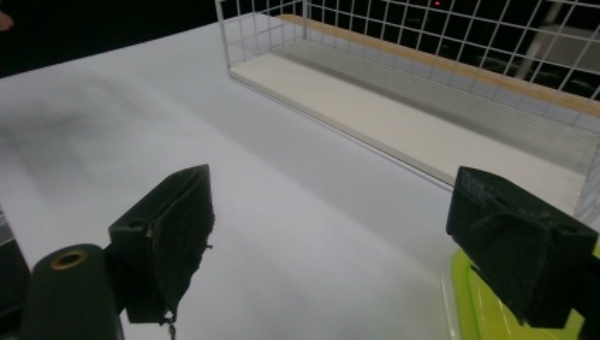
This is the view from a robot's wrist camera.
the green lid at (480, 312) observed depth: 182 millimetres.
estimated depth of pixel (145, 84): 410 millimetres.
viewer distance to pixel (31, 122): 343 millimetres.
further back: pixel (197, 200) or pixel (217, 153): Pixel (217, 153).
pixel (544, 276) distance from viewpoint: 61 millimetres.
estimated 3D distance, pixel (217, 153) to the green lid at (480, 312): 246 millimetres.
line length pixel (201, 193) to pixel (184, 157): 227 millimetres.
pixel (201, 193) depth from viewpoint: 88 millimetres.
